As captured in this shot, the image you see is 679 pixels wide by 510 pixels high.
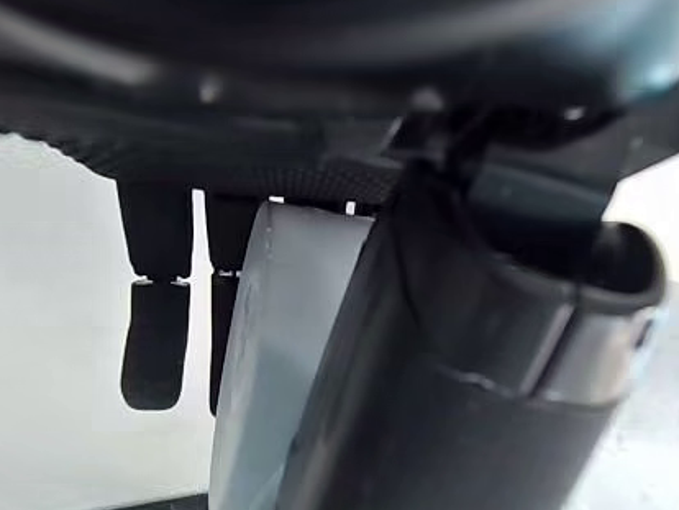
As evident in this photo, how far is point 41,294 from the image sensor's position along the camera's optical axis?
13.58 inches

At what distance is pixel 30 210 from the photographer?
302mm

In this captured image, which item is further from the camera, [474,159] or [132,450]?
[132,450]

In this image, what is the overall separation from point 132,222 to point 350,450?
0.099 metres

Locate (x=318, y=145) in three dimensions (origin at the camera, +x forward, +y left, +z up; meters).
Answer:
(0.057, 0.002, 0.012)

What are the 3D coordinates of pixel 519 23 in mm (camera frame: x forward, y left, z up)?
(47, -15, 20)

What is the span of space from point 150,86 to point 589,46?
40mm

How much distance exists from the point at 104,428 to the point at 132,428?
0.029 metres

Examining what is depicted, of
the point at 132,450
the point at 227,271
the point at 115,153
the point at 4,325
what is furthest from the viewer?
the point at 132,450

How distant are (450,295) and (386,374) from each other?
1.1 cm

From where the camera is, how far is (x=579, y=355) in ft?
0.156

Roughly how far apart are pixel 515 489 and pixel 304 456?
0.028 metres

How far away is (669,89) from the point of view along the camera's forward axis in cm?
5.8

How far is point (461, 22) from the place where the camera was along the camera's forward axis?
0.152 feet

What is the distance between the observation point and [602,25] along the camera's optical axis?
4.8 cm

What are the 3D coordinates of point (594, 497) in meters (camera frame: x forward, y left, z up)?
(0.097, -0.051, -0.049)

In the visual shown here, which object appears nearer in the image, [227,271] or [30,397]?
[227,271]

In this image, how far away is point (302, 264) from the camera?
9.5 centimetres

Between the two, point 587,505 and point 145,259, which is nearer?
point 587,505

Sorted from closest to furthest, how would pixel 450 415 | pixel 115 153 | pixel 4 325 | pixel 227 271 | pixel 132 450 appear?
pixel 450 415, pixel 115 153, pixel 227 271, pixel 4 325, pixel 132 450

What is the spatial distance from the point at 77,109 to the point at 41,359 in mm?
415

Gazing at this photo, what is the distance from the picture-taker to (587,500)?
0.097m

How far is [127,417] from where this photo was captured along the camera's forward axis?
0.426 m
